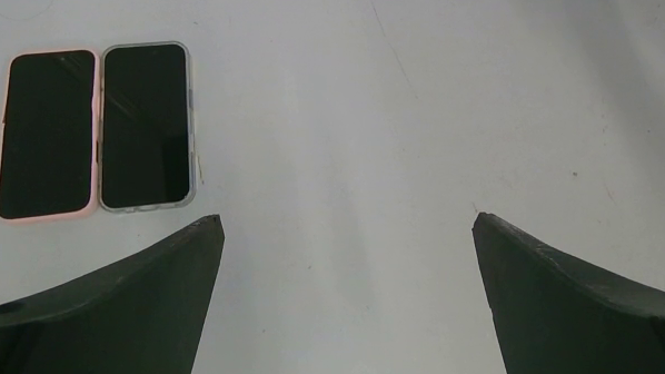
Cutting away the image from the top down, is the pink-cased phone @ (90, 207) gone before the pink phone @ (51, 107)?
no

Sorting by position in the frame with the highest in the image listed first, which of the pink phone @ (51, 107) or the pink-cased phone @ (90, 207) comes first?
the pink phone

